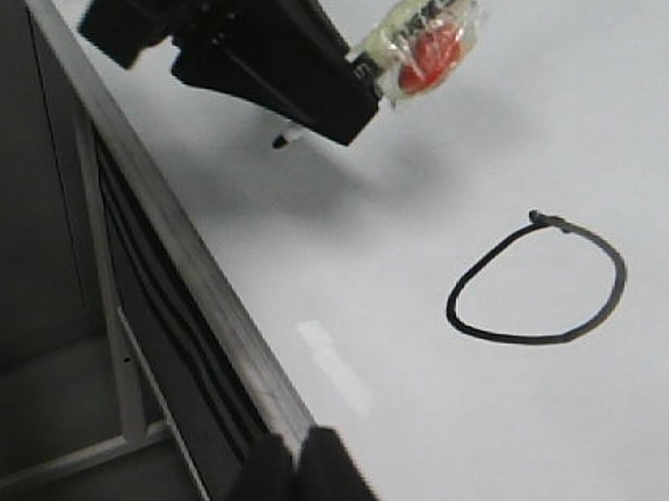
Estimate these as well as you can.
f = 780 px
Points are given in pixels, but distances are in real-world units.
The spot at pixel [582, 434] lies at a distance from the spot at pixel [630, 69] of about eighteen centimetres.
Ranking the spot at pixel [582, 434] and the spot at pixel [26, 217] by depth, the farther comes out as the spot at pixel [26, 217].
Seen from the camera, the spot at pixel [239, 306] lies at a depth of thirty-eight centimetres.
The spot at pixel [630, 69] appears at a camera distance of thirty-seven centimetres.
